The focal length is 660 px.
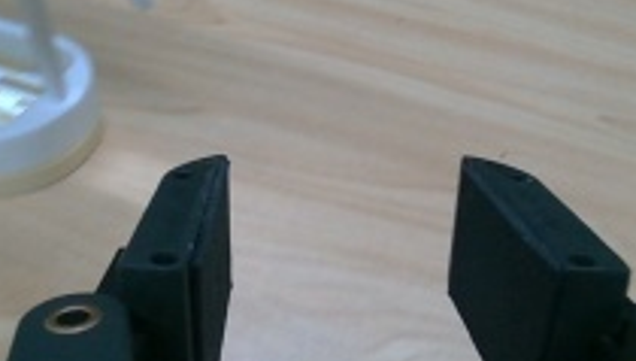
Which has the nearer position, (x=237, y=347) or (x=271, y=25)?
(x=237, y=347)

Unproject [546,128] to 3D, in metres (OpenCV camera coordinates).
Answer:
(0.093, -0.021, 0.274)

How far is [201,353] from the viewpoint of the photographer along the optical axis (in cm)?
7.7

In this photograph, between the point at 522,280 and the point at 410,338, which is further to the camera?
the point at 410,338

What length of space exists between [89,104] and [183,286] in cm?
18.1

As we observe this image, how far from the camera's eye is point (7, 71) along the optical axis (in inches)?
10.09

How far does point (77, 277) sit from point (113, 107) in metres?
0.08

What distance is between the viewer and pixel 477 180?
9.6 cm

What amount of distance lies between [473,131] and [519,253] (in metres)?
0.19

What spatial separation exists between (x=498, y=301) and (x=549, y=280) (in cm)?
1.5

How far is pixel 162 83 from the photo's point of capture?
10.94 inches

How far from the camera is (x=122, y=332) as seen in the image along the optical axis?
6.6 cm

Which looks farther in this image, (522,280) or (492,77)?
(492,77)

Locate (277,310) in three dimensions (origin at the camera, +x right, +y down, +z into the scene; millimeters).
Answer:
(-13, 41, 204)

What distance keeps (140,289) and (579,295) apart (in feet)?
0.16

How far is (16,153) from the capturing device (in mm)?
217

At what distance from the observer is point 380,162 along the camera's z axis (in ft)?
0.83

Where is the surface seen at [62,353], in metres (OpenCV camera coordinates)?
(-0.025, 0.017, 0.063)

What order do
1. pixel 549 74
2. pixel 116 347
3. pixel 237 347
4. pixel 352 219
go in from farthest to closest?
1. pixel 549 74
2. pixel 352 219
3. pixel 237 347
4. pixel 116 347

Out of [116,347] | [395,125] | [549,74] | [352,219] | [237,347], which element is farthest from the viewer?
[549,74]

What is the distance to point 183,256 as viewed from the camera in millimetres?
75

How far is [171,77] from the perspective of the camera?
0.920 ft
